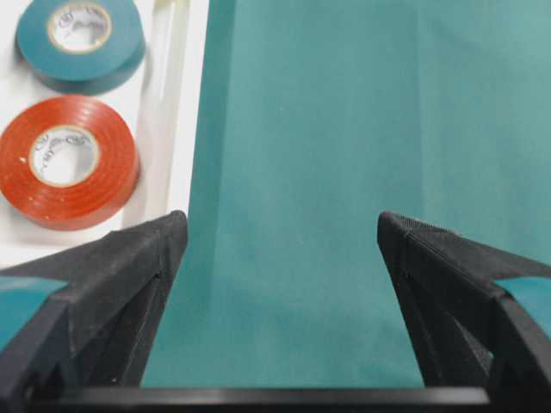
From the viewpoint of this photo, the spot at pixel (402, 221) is 14.6 cm away.
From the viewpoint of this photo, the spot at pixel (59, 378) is 9.4 cm away.
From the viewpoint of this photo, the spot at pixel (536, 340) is 8.6 cm away.
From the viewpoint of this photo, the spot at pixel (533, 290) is 9.4 cm away.
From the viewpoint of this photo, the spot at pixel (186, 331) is 28.5 cm away.
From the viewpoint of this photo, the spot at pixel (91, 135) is 30.2 cm away.
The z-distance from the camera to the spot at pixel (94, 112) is 30.7 cm.
